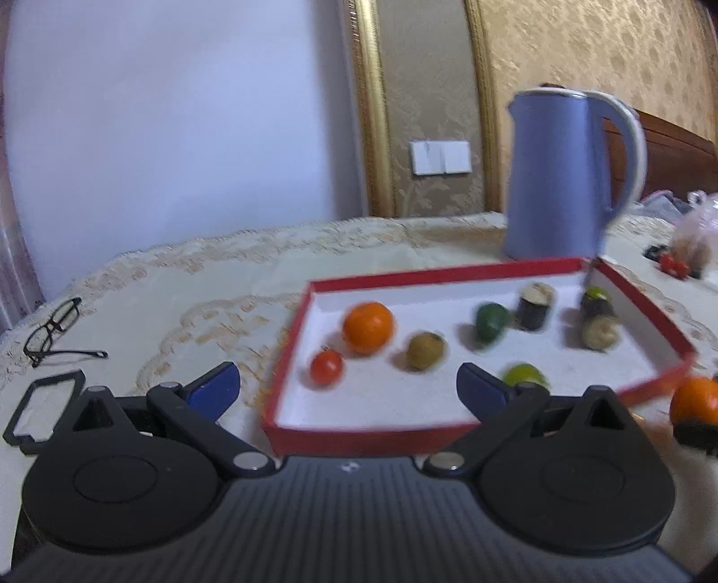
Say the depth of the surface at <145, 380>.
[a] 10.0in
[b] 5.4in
a
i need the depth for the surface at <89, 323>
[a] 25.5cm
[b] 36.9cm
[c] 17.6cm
b
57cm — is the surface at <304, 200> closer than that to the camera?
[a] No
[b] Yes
a
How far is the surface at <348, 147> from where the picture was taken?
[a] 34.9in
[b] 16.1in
a
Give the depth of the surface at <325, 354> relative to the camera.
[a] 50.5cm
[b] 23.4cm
b
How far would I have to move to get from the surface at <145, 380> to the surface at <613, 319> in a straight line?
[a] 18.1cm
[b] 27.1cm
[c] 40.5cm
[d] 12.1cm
c
